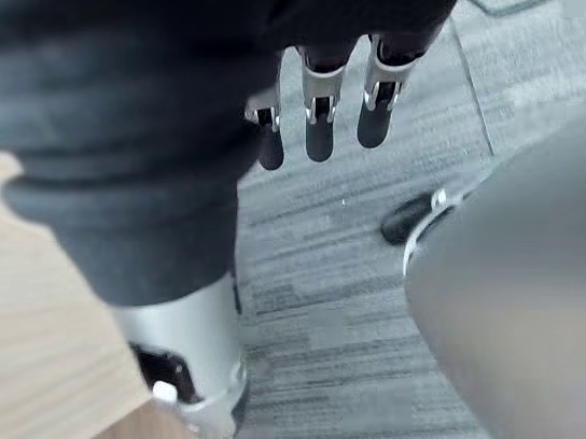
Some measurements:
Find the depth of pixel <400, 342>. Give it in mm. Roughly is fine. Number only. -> 567
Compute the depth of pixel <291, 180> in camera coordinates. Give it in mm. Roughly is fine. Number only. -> 631
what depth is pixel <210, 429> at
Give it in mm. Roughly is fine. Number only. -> 75
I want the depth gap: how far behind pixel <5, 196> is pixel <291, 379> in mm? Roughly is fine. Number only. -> 553
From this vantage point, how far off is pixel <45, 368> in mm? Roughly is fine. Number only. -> 346
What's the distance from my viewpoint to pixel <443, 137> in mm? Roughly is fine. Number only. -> 580
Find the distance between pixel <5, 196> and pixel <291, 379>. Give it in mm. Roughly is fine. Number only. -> 633
